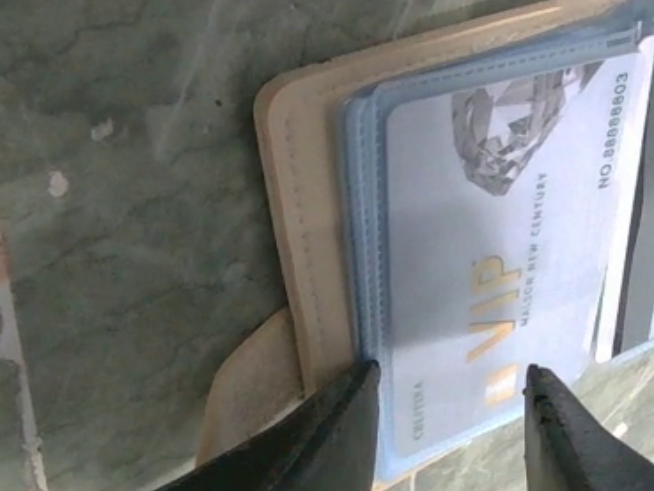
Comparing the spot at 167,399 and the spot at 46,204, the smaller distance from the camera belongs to the spot at 46,204.
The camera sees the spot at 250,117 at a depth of 11.9 cm.
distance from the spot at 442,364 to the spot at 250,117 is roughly 7.0 cm
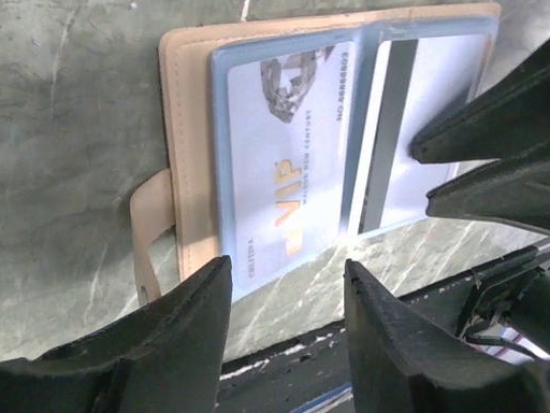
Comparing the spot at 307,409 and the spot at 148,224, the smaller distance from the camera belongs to the spot at 148,224.
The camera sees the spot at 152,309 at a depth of 10.1 cm.
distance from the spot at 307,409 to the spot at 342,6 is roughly 24.0 cm
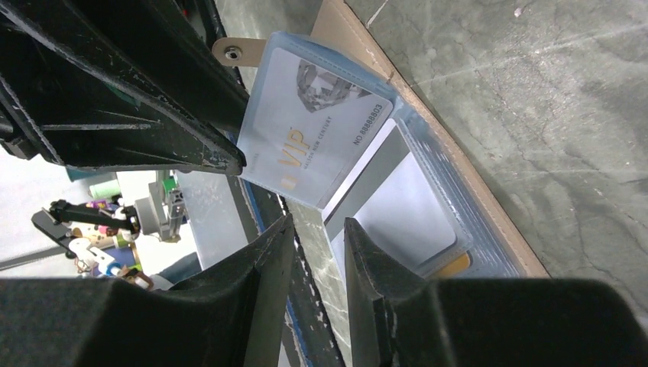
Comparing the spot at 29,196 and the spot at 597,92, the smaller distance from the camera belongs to the spot at 597,92.
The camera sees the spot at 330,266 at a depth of 22.9 cm.
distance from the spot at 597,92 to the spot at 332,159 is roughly 9.8 cm
